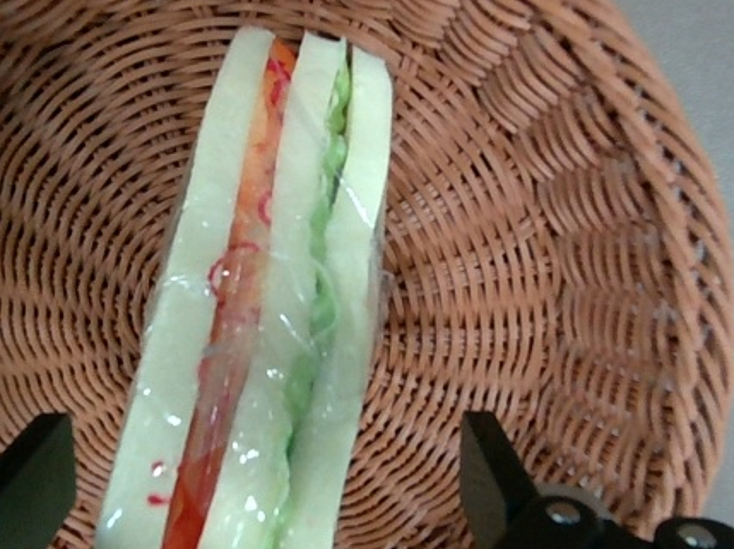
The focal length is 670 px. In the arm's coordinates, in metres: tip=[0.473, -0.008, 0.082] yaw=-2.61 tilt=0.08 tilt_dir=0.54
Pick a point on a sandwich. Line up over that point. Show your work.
Sandwich: pixel (266, 358)
Where the gripper would land: (302, 423)
Gap right in the picture: about -0.004 m
Gap up in the picture: about 0.025 m
Picture right, in the arm's axes = (cos(yaw), sin(yaw)) = (cos(-2.61), sin(-2.61)) = (-0.862, -0.507)
Picture up, in the arm's axes = (-sin(yaw), cos(yaw)) = (0.507, -0.862)
Move = gap right * picture right + gap up * picture up = -0.004 * (-0.862, -0.507) + 0.025 * (0.507, -0.862) = (0.016, -0.020) m
Goal = tip + move = (0.473, -0.008) + (0.016, -0.020) = (0.489, -0.028) m
Length of the move = sqrt(0.016^2 + (-0.020)^2) = 0.026 m
Lined up already (within 0.02 m)? 0.026 >= 0.02, so no
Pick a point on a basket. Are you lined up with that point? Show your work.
Basket: pixel (519, 134)
Where the gripper would land: (302, 423)
Gap right in the picture: about 0.061 m
Gap up in the picture: about 0.068 m
Picture right, in the arm's axes = (cos(yaw), sin(yaw)) = (cos(-2.61), sin(-2.61)) = (-0.862, -0.507)
Picture up, in the arm's axes = (-sin(yaw), cos(yaw)) = (0.507, -0.862)
Move = gap right * picture right + gap up * picture up = 0.061 * (-0.862, -0.507) + 0.068 * (0.507, -0.862) = (-0.018, -0.090) m
Goal = tip + move = (0.473, -0.008) + (-0.018, -0.090) = (0.455, -0.098) m
Length of the move = sqrt((-0.018)^2 + (-0.090)^2) = 0.092 m
Lined up (within 0.02 m)? 0.092 >= 0.02, so no
